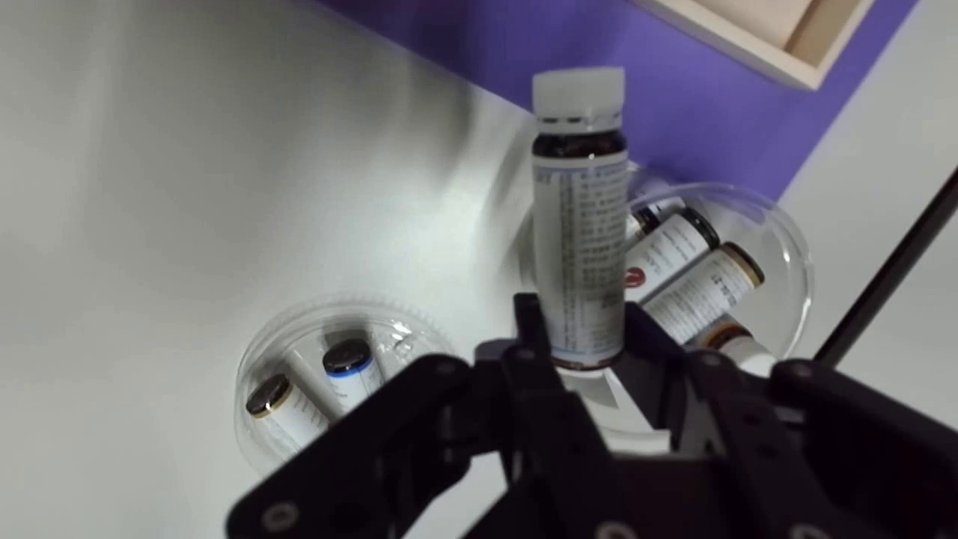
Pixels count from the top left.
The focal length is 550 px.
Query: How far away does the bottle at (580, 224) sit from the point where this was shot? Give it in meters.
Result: That's 0.146 m.
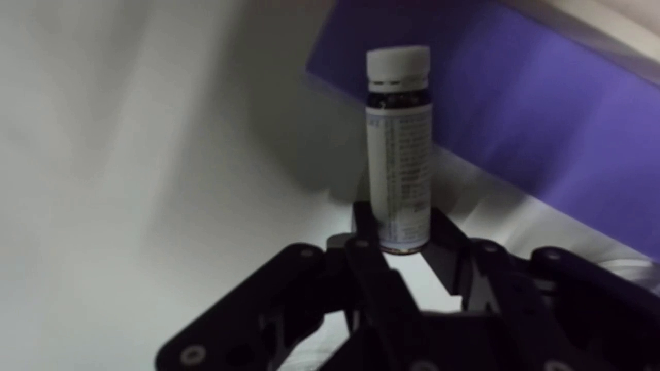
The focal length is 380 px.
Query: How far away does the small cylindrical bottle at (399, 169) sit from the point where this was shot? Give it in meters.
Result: That's 0.140 m.
